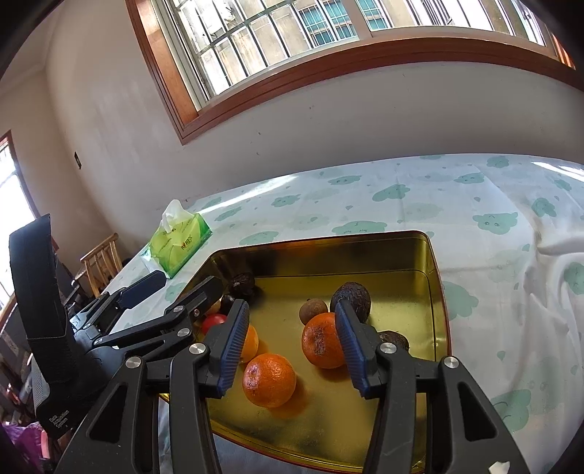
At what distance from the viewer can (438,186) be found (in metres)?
0.29

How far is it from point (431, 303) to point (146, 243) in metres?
1.99

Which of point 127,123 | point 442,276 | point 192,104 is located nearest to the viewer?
point 442,276

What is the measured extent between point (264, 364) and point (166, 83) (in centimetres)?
98.1

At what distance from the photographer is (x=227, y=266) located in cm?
26.9

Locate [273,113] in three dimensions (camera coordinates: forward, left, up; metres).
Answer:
(0.577, 0.051, 0.397)

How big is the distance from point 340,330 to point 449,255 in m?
0.17

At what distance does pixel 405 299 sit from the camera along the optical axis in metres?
0.18

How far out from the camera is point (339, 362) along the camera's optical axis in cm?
13.8

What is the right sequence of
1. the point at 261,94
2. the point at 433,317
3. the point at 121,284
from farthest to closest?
the point at 261,94, the point at 121,284, the point at 433,317

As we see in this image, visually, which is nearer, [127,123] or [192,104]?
[192,104]

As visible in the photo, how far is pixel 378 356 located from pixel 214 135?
2.742 ft

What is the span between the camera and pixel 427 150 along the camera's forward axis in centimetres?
46.0

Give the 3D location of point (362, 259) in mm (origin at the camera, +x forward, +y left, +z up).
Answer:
(205, -68, -11)

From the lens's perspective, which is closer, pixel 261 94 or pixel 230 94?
pixel 261 94

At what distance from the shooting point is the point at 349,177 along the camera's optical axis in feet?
1.40

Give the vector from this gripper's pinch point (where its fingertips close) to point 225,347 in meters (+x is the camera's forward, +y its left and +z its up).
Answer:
(-0.050, 0.027, -0.002)

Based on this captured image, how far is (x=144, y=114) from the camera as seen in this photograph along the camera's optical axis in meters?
0.75

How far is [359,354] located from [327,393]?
0.308ft

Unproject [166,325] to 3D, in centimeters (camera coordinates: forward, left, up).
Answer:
(10.9, 7.1, -4.4)

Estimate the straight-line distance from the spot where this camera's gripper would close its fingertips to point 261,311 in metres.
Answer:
0.11

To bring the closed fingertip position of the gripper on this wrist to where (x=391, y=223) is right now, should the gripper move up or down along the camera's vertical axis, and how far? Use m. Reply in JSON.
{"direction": "up", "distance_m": 0.068}

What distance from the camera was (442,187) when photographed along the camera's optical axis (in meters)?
0.29

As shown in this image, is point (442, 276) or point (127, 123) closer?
point (442, 276)

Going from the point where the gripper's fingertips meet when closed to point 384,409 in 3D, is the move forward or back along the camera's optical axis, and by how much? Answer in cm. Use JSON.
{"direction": "back", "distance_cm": 8.1}

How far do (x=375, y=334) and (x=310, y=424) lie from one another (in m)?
0.10

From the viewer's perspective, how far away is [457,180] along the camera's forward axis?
28.6 centimetres
